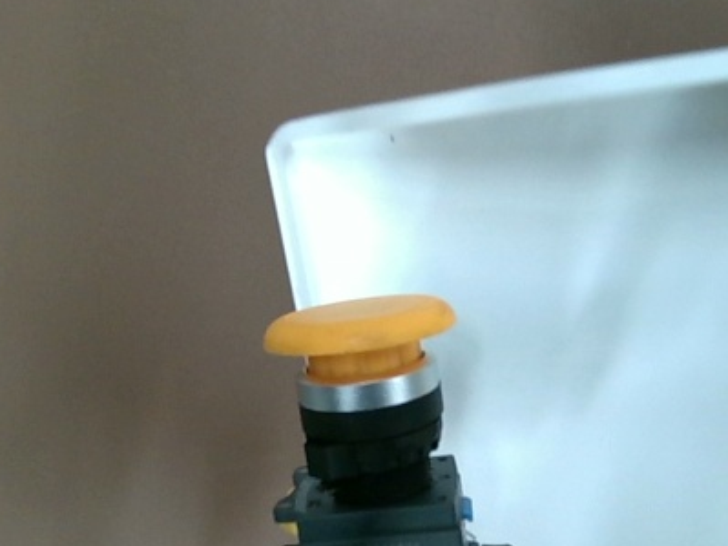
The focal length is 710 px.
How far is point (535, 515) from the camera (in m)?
0.265
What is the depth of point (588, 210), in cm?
21.9
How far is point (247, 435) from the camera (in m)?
0.453
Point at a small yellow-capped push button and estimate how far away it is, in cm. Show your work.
Pixel: (354, 340)
Edge pixels: (279, 354), (452, 325)
Apparent size = sqrt((452 - 279)**2 + (354 - 325)**2) = 175 px
Physical size ~ 3.6 cm
Distance = focal length * physical size / apparent size = 710 * 3.6 / 175 = 14.6 cm
